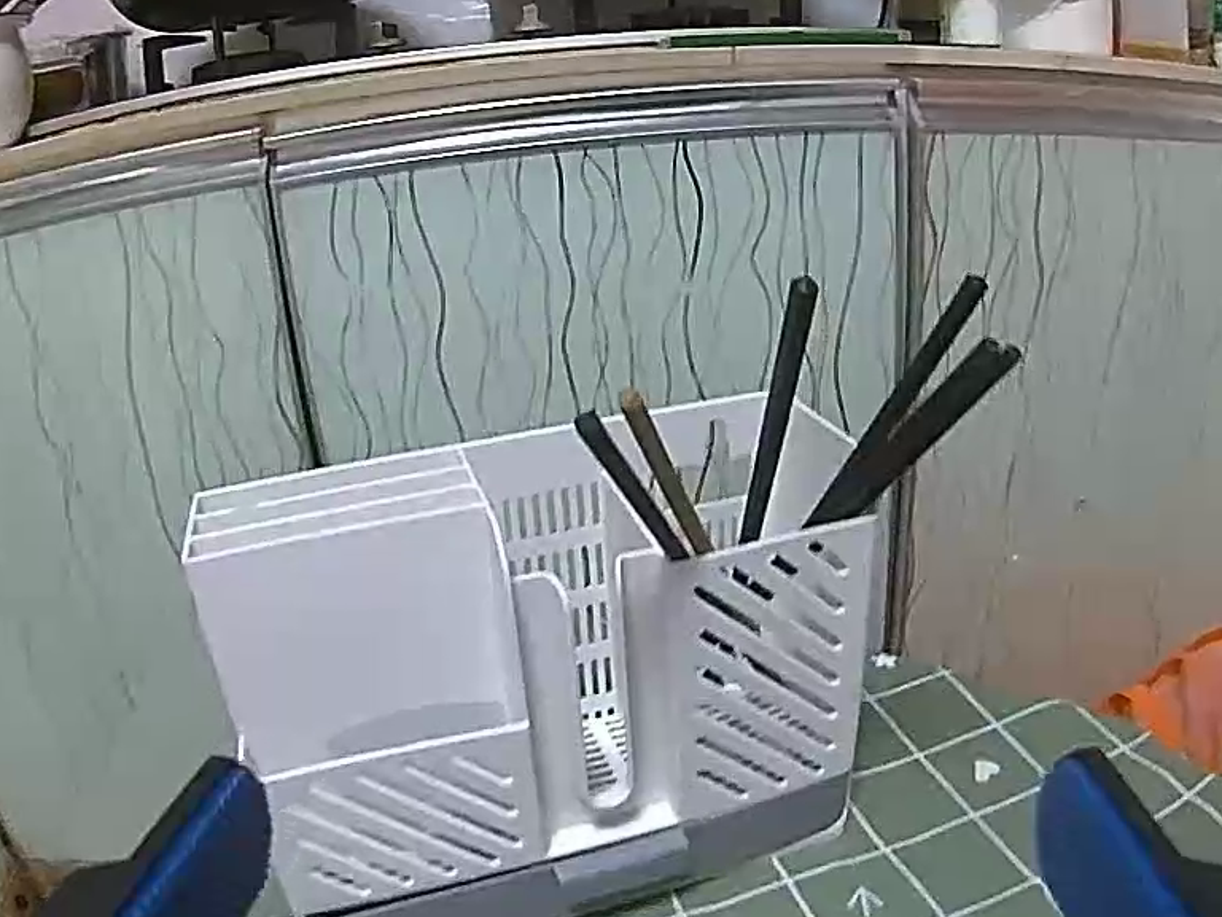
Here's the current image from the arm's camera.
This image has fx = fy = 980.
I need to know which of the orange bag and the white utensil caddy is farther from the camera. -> The orange bag
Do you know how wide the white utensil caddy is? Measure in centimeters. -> 24.3 cm
